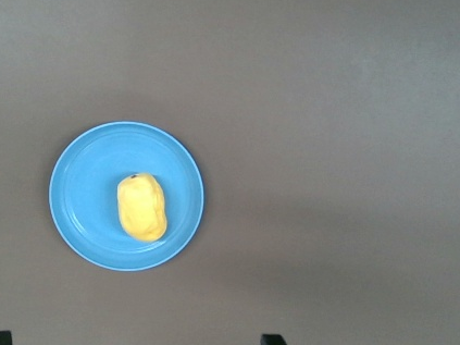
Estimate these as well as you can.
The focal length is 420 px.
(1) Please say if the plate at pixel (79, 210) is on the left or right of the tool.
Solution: Left
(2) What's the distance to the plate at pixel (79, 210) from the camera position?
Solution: Around 56.4 cm
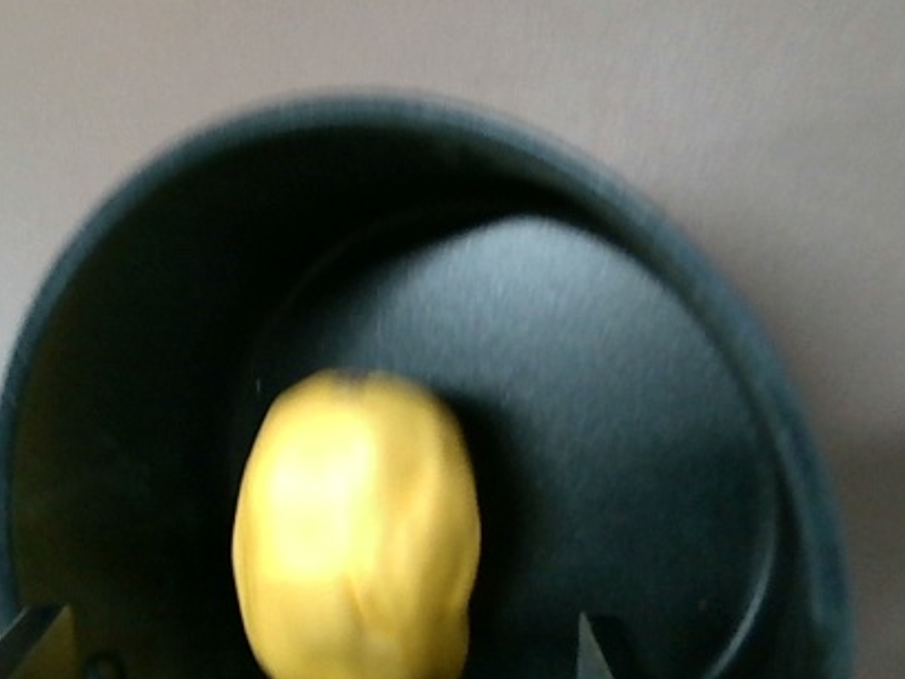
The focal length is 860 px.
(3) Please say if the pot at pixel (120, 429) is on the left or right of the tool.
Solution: Left
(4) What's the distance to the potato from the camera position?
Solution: Around 18.4 cm
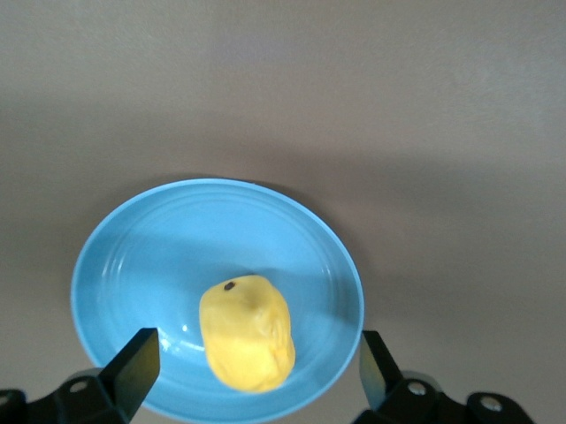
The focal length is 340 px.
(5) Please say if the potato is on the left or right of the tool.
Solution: Left
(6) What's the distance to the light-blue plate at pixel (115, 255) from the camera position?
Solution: Around 23.2 cm
